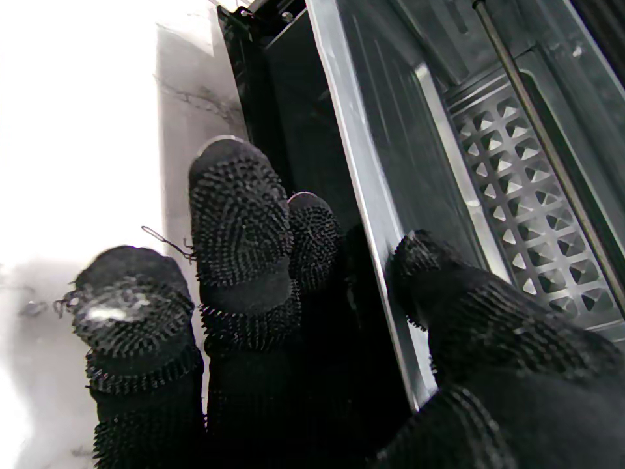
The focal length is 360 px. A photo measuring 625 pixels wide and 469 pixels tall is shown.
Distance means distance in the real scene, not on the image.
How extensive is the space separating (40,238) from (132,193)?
4.2 centimetres

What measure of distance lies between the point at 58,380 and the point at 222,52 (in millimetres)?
225

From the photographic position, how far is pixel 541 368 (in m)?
0.052

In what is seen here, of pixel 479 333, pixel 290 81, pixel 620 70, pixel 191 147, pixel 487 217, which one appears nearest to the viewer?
pixel 479 333

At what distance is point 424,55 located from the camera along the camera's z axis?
0.839 ft

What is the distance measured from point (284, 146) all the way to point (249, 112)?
2.8 centimetres

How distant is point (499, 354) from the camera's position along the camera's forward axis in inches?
2.26

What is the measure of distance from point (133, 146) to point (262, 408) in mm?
142

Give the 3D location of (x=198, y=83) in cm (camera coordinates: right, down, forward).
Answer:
(-7.0, -9.3, 22.8)

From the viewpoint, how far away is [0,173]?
0.132 meters

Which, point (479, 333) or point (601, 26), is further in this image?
point (601, 26)

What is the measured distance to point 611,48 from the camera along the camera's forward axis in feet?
0.340

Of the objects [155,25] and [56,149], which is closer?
[56,149]

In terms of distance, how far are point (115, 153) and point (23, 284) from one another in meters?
0.069

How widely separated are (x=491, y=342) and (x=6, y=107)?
18.0 cm

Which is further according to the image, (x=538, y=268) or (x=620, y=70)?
(x=538, y=268)

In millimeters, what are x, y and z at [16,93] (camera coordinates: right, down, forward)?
(-115, -55, 147)

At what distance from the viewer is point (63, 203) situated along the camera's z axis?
144 millimetres

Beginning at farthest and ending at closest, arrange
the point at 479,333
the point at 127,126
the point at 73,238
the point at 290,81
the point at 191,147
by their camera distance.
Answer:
1. the point at 290,81
2. the point at 191,147
3. the point at 127,126
4. the point at 73,238
5. the point at 479,333

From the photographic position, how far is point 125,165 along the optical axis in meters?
0.170

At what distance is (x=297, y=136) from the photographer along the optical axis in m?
0.219

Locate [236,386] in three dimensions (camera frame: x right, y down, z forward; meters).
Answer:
(-0.018, 0.037, 0.087)

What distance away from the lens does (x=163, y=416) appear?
0.266 ft
